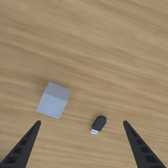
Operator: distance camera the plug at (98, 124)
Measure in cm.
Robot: 20.8 centimetres.
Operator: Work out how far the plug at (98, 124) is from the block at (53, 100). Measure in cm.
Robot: 9.2 centimetres.
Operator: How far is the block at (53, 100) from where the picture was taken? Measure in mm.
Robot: 160 millimetres.
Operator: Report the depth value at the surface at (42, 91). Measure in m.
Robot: 0.191 metres.
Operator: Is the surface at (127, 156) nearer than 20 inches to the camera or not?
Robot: Yep.
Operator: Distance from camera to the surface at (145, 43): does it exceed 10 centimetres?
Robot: Yep.
